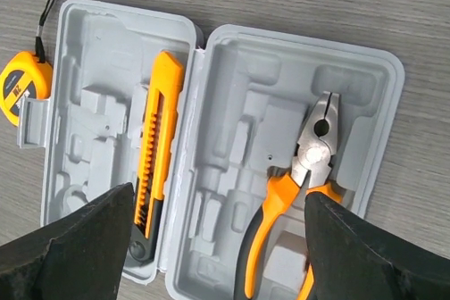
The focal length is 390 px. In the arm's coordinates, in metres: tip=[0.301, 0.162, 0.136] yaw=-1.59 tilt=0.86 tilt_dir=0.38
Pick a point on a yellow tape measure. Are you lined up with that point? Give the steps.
Yellow tape measure: at (24, 79)
Where the gripper would land if lowered straight down: (288, 162)
Error right in the picture ≈ -0.228 m
Error up in the picture ≈ 0.057 m
Picture right, in the arm's axes = (cos(yaw), sin(yaw)) = (cos(-1.59), sin(-1.59)) = (-0.019, -1.000)
Picture up, in the arm's axes = (-sin(yaw), cos(yaw)) = (1.000, -0.019)
Move = error right * picture right + error up * picture up = -0.228 * (-0.019, -1.000) + 0.057 * (1.000, -0.019) = (0.061, 0.227) m
Target = tip + move = (0.301, 0.162) + (0.061, 0.227) = (0.362, 0.389) m
Length of the move = sqrt(0.061^2 + 0.227^2) = 0.235 m
Lined up (within 0.02 m)? 0.235 >= 0.02, so no
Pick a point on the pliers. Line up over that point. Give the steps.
Pliers: at (319, 137)
Where the gripper would land if lowered straight down: (288, 162)
Error right in the picture ≈ 0.020 m
Error up in the picture ≈ 0.017 m
Picture right, in the arm's axes = (cos(yaw), sin(yaw)) = (cos(-1.59), sin(-1.59)) = (-0.019, -1.000)
Picture up, in the arm's axes = (-sin(yaw), cos(yaw)) = (1.000, -0.019)
Move = error right * picture right + error up * picture up = 0.020 * (-0.019, -1.000) + 0.017 * (1.000, -0.019) = (0.017, -0.020) m
Target = tip + move = (0.301, 0.162) + (0.017, -0.020) = (0.318, 0.142) m
Length of the move = sqrt(0.017^2 + (-0.020)^2) = 0.026 m
Lined up before moving (within 0.02 m)? 0.026 >= 0.02, so no
